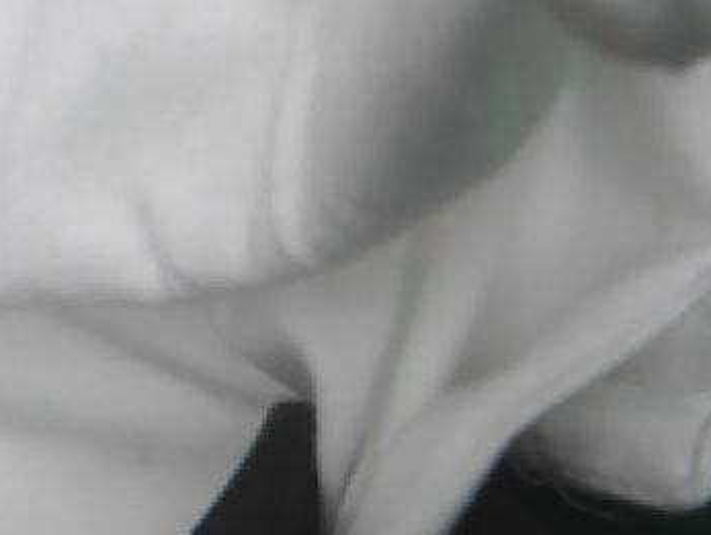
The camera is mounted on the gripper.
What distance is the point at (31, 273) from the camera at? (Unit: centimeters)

13.7 centimetres or so.

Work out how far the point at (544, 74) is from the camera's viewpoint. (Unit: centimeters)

12.2 centimetres.

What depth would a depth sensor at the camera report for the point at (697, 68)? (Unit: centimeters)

Depth: 11.7 centimetres.

